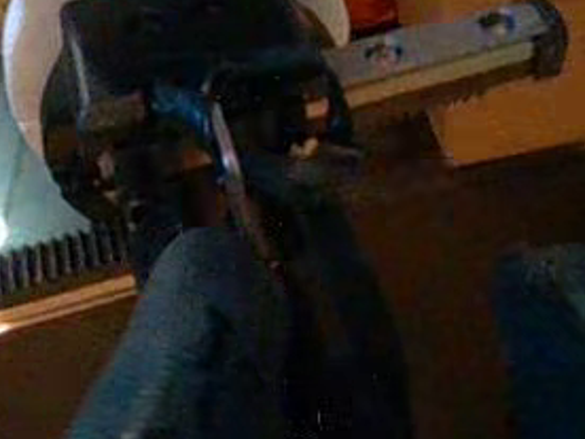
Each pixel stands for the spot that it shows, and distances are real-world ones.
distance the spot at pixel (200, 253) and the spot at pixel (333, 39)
Estimated: 8.8 centimetres.
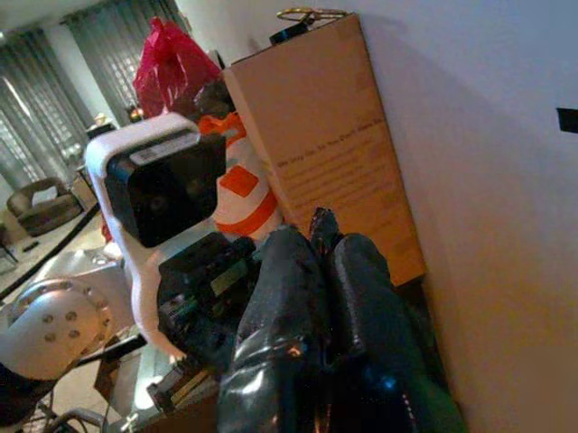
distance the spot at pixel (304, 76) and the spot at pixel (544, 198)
Estimated: 29.6 centimetres.
